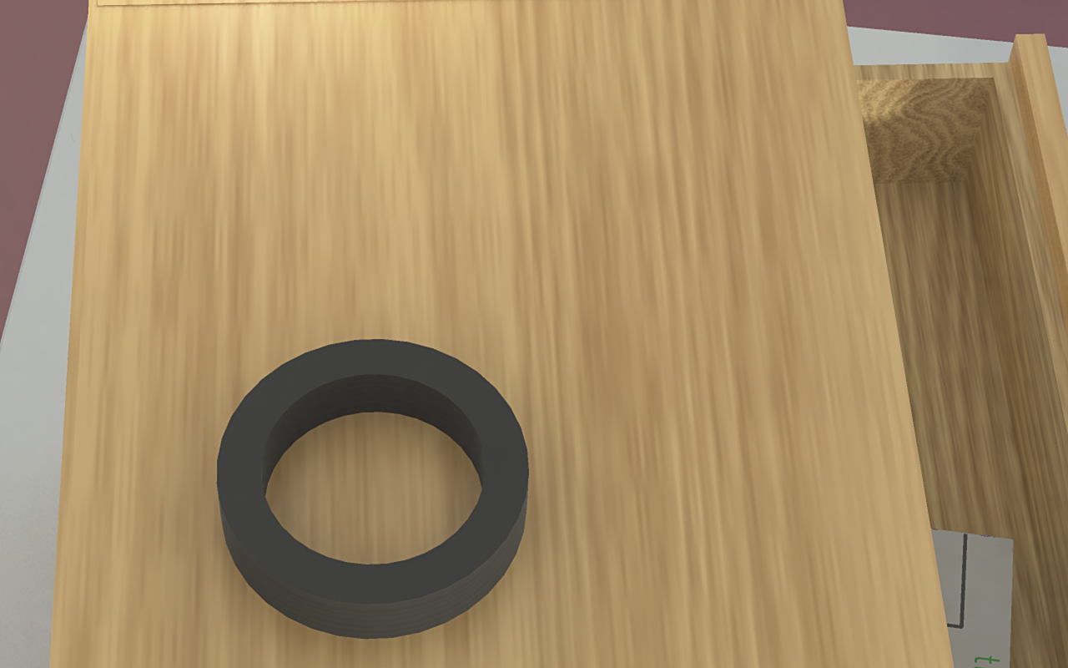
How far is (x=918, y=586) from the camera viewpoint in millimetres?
874

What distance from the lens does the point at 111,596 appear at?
86.1 cm

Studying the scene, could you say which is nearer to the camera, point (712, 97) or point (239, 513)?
point (239, 513)

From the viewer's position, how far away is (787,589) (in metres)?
0.872

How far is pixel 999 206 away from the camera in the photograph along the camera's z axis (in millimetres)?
1049

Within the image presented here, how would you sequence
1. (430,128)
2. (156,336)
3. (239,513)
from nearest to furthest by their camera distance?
(239,513), (156,336), (430,128)

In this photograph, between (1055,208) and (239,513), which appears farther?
(1055,208)

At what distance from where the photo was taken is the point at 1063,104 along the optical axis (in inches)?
56.61

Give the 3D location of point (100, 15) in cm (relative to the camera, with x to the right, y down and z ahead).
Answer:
(-17.2, -12.6, 101.1)

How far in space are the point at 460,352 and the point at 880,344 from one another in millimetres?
154

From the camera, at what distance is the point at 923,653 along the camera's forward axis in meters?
0.860

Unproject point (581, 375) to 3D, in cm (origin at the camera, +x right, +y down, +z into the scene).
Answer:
(1.7, 1.5, 92.0)

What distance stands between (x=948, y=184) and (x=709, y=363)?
9.03 inches

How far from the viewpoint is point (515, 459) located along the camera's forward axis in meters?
0.870

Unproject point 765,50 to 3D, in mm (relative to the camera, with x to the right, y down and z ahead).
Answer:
(92, -112, 1012)

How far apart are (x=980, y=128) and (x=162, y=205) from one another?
13.83 inches

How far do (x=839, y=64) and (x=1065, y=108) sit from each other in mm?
464

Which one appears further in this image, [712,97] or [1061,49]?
[1061,49]

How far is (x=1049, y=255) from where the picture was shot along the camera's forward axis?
1000mm

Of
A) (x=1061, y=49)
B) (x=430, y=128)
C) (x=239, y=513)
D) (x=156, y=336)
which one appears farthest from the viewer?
(x=1061, y=49)

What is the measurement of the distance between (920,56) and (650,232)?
541mm

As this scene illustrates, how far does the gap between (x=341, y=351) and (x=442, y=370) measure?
0.119 feet

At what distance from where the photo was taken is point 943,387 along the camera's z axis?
1.046 meters
